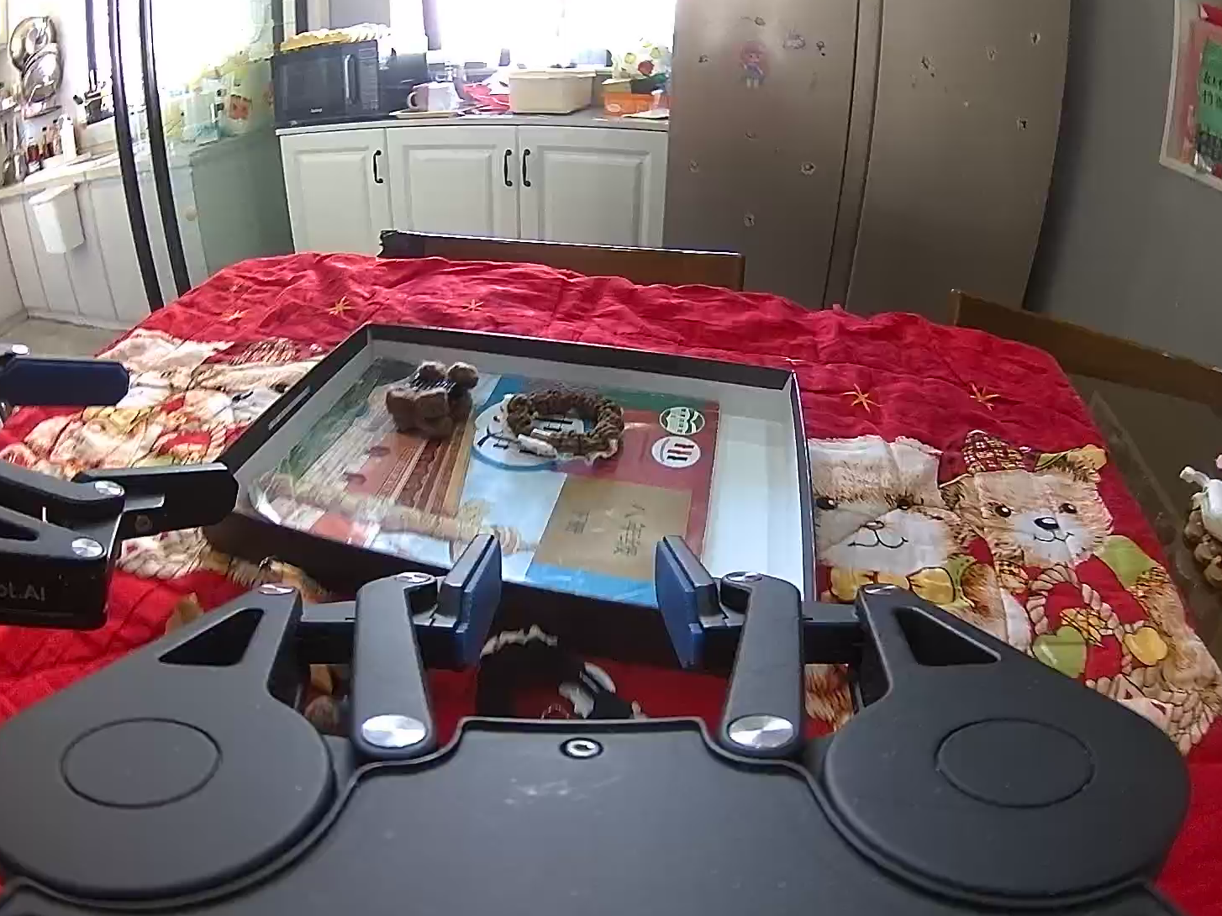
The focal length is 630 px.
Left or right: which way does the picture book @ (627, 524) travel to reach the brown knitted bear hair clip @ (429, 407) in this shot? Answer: left
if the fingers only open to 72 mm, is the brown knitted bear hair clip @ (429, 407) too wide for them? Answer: no
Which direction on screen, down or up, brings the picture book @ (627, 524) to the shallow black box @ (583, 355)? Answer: up
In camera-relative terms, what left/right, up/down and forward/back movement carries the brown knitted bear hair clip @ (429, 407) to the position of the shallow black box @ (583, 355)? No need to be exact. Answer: 95 mm to the right, then 36 mm up, then 55 mm forward
